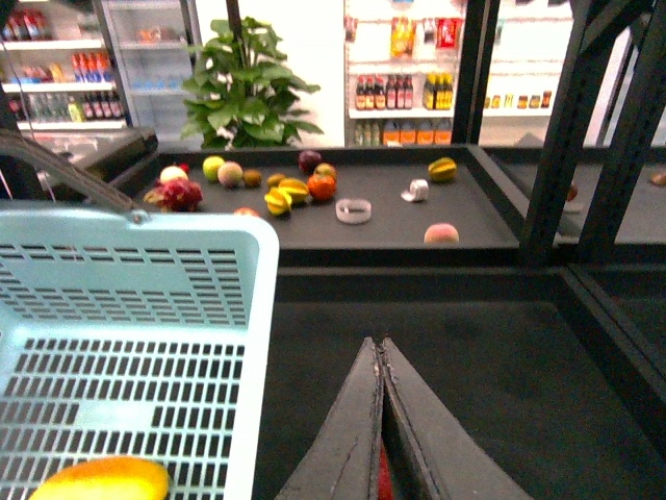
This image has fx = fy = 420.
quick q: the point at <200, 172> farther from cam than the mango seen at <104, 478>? Yep.
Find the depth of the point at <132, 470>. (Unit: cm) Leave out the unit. 39.5
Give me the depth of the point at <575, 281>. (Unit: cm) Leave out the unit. 78.1
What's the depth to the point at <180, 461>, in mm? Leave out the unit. 441
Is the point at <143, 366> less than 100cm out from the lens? Yep.
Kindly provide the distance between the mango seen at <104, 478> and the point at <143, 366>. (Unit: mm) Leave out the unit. 151
